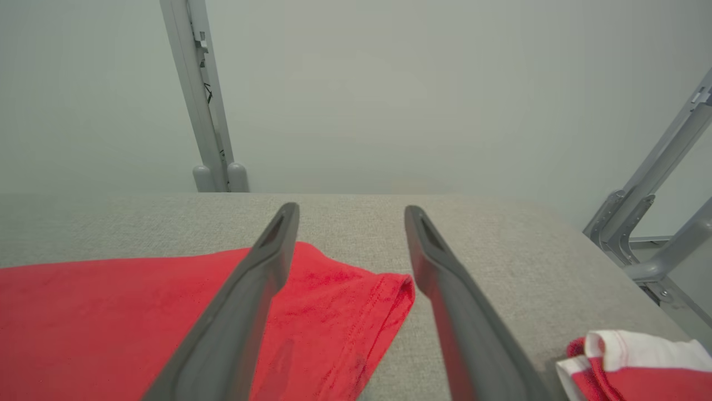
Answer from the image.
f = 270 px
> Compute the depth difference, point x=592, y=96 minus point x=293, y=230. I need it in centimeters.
47.7 cm
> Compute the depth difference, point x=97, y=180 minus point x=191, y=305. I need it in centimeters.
40.6 cm
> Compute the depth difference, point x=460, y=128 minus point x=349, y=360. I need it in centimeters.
42.6 cm
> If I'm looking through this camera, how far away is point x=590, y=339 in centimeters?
15.1 cm
